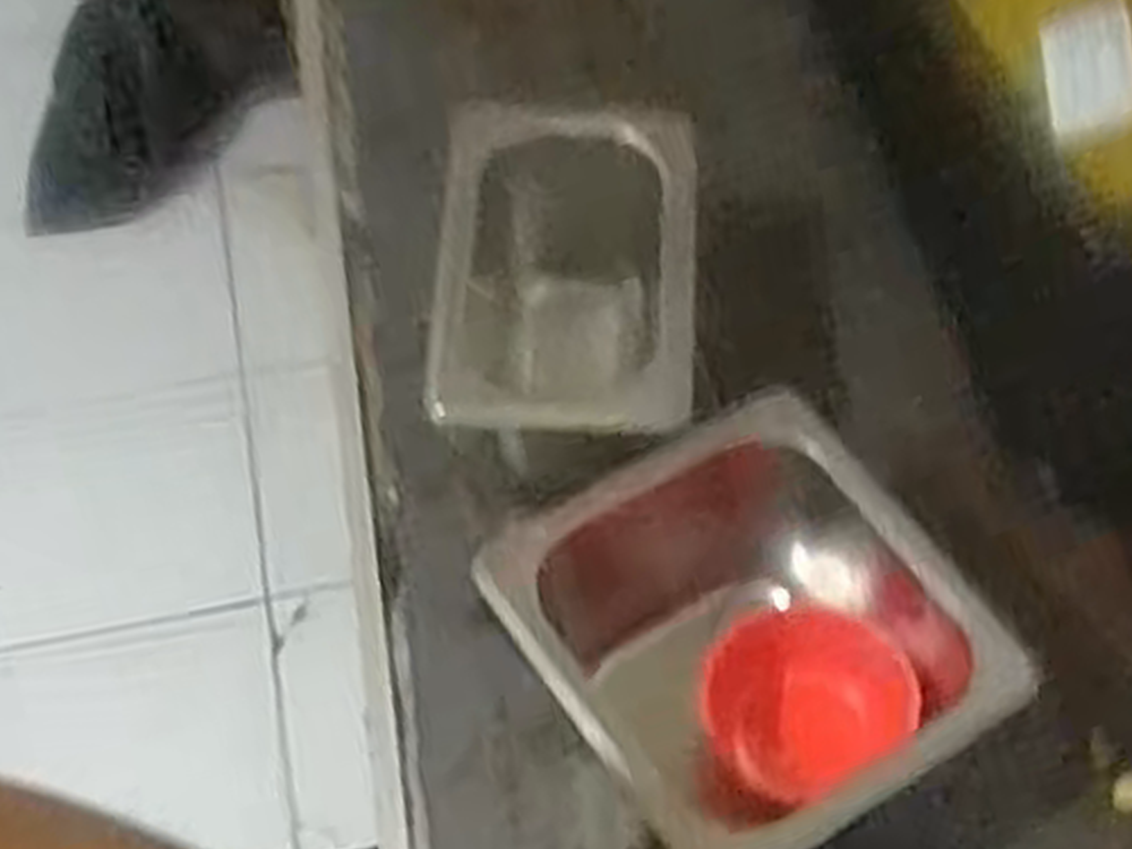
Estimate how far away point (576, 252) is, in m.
0.65
